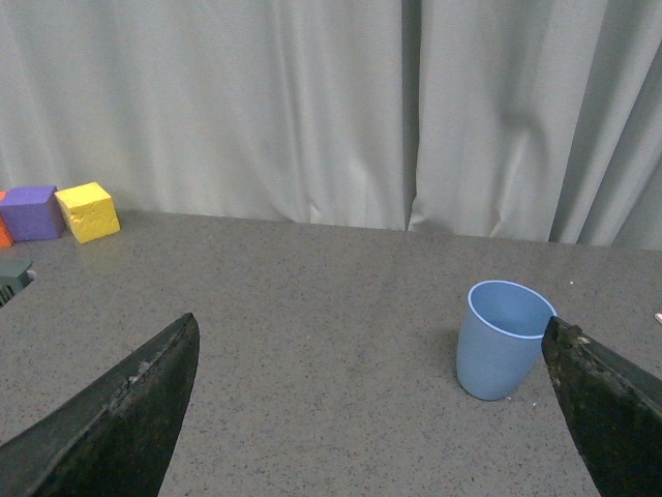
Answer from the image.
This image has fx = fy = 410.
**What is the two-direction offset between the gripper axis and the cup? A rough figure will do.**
Right by 133 mm / down by 162 mm

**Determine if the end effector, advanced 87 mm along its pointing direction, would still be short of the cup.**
Yes

